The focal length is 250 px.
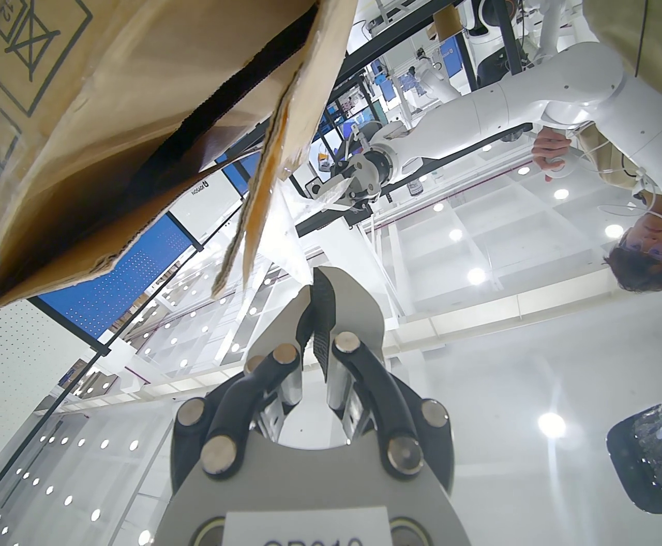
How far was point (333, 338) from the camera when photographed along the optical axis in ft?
0.288

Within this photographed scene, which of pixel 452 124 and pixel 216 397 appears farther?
pixel 452 124

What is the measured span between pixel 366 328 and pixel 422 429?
3.7 centimetres

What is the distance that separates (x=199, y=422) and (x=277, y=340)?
3.3 cm

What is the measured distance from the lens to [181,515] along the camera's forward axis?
0.048m

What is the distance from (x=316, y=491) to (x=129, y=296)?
2568 millimetres

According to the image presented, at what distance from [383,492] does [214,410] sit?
48 mm

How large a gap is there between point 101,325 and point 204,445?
2446mm

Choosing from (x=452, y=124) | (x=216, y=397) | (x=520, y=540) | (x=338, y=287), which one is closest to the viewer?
(x=216, y=397)

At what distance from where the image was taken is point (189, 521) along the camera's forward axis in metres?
0.048

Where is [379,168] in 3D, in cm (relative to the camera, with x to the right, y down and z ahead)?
(9.8, -18.1, 41.9)

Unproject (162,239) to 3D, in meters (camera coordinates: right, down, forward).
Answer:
(-1.557, -0.344, 2.390)

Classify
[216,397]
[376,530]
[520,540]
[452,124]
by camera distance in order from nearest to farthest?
[376,530] → [216,397] → [452,124] → [520,540]

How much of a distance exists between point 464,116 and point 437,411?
49.3 cm

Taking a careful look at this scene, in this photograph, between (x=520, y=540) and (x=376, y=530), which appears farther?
(x=520, y=540)

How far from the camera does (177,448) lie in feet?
0.205

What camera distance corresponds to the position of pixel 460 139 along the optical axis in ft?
1.370

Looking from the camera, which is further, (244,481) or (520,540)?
(520,540)

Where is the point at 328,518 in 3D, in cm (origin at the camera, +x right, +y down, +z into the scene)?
(0.1, 4.8, 4.8)

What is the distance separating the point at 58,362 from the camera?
1.575 meters

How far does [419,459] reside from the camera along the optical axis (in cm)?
5.5

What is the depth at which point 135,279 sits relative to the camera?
211.8 cm

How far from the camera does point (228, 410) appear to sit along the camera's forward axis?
0.216 ft
